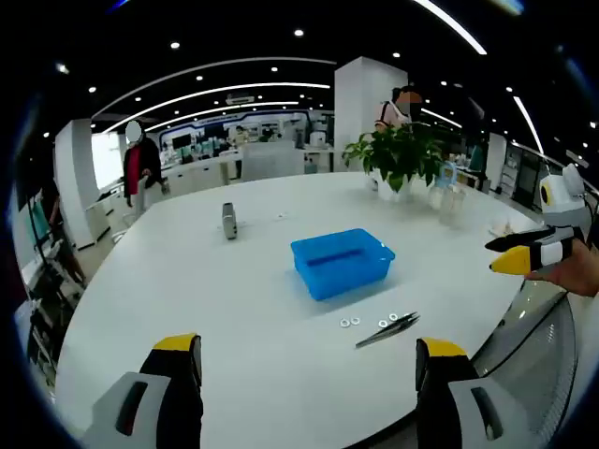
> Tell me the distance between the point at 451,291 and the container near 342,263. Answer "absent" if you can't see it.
0.247 meters
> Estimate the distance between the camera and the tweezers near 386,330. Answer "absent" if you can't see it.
0.268 meters
